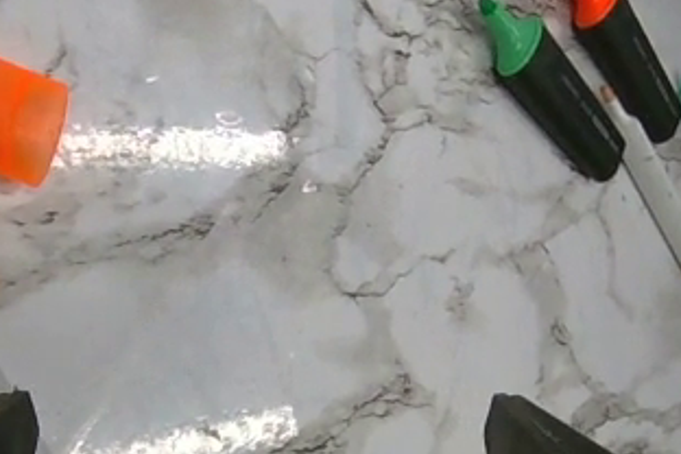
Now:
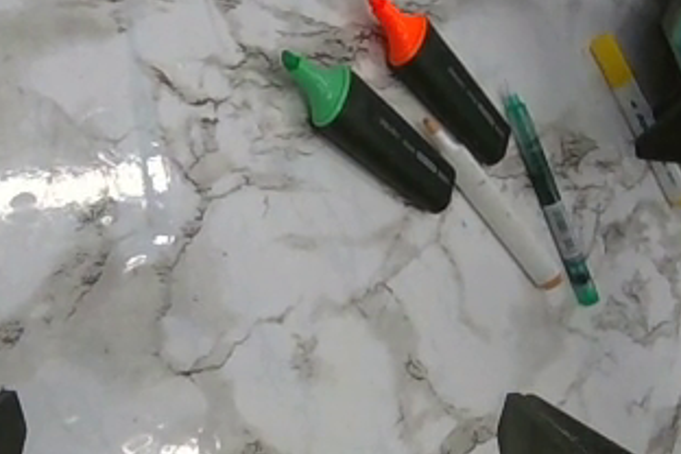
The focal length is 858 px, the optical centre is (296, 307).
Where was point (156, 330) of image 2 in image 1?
[330, 248]
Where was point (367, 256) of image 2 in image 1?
[530, 213]
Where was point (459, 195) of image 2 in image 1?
[623, 168]
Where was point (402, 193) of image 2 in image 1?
[571, 156]
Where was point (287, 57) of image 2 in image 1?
[483, 2]
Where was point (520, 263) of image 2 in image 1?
[672, 247]
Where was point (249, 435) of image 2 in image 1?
[400, 367]
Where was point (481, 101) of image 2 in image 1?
[659, 76]
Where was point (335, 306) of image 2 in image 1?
[493, 257]
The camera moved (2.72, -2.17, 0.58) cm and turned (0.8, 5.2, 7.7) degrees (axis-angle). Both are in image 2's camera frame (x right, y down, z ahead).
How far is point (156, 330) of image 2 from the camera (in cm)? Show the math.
Same point in image 1: (330, 248)
Lens distortion: small
Corrected for the turn = (330, 248) rotated by (-0.8, -5.2, -7.7) degrees = (245, 261)
Parallax in x = 245 − 156 = 89 px
Pixels from centre = 245 − 296 = -51 px
Depth = (focal length × move right − pixels from centre × move ahead) ÷ parallax = (858 × 2.72 − (-51) × 0.58) ÷ 89 = (2333.76 − (-29.58)) ÷ 89 = 2363.34 ÷ 89 = 26.6 cm
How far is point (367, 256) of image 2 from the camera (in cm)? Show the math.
Same point in image 1: (530, 213)
Lens distortion: small
Corrected for the turn = (530, 213) rotated by (-0.8, -5.2, -7.7) degrees = (435, 202)
Parallax in x = 435 − 367 = 68 px
Pixels from centre = 435 − 296 = 139 px
Depth = (focal length × move right − pixels from centre × move ahead) ÷ parallax = (858 × 2.72 − 139 × 0.58) ÷ 68 = (2333.76 − 80.62) ÷ 68 = 2253.14 ÷ 68 = 33.1 cm
